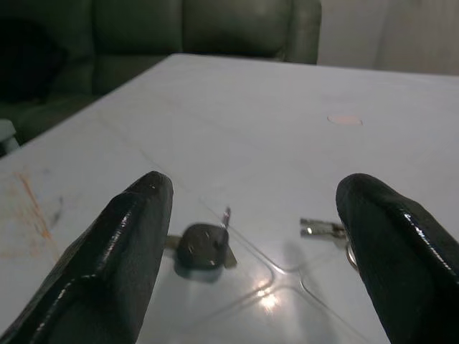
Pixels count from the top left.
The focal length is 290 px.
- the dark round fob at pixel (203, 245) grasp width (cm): 3.3
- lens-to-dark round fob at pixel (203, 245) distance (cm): 19.2
